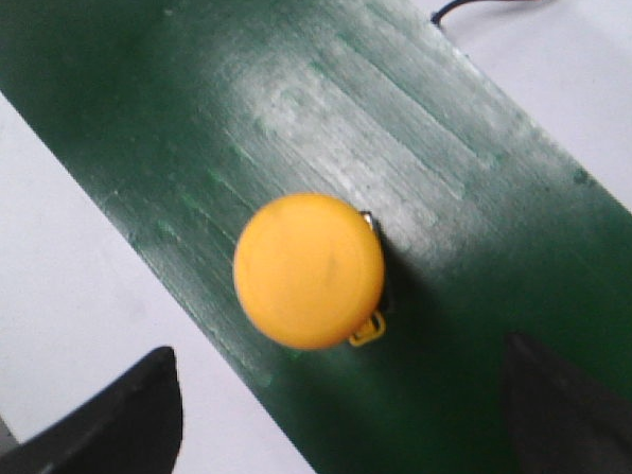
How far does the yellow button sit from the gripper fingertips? approximately 3.1 cm
